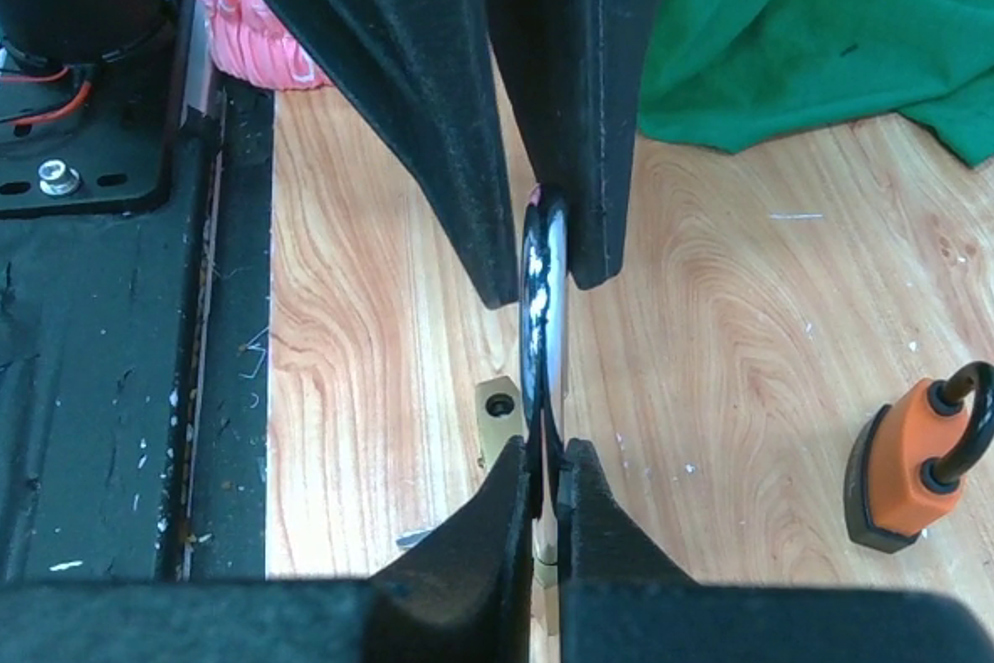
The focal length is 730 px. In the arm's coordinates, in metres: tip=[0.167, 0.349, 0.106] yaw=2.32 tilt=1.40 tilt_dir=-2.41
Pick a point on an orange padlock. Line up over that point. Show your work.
Orange padlock: at (924, 442)
Going straight down, the gripper lands at: (555, 458)
Gap right in the image ≈ 0.109 m
Gap up in the image ≈ 0.028 m
Image right, in the arm's axes = (cos(yaw), sin(yaw)) = (cos(2.32), sin(2.32)) = (-0.681, 0.732)
Image up, in the arm's axes = (-sin(yaw), cos(yaw)) = (-0.732, -0.681)
Move = gap right × image right + gap up × image up = 0.109 × (-0.681, 0.732) + 0.028 × (-0.732, -0.681) = (-0.095, 0.061) m
New position = tip + move = (0.167, 0.349) + (-0.095, 0.061) = (0.072, 0.410) m
Distance to move = √((-0.095)² + 0.061²) = 0.113 m
Lined up before the move (within 0.02 m)? 0.113 ≥ 0.02, so no
